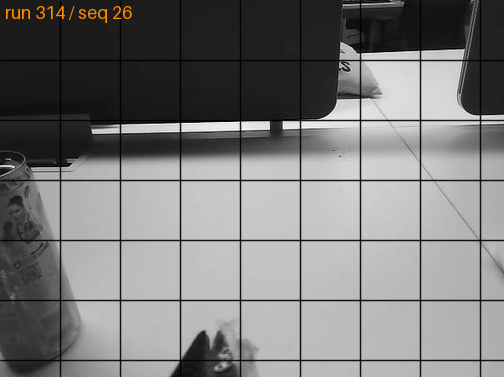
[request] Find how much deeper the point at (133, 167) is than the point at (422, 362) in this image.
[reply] 30.6 centimeters.
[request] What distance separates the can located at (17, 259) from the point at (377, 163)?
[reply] Best guess: 45.7 centimeters.
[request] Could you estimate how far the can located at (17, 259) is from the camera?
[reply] That's 24.3 centimeters.
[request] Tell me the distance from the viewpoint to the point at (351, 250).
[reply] Approximately 38.3 centimeters.
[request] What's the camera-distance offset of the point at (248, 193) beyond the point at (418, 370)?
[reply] 22.7 centimeters more distance.
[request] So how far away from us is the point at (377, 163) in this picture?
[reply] Around 55.5 centimeters.
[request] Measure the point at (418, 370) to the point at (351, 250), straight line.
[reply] Roughly 13.3 centimeters.
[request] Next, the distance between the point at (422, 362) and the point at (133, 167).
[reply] 45.0 centimeters
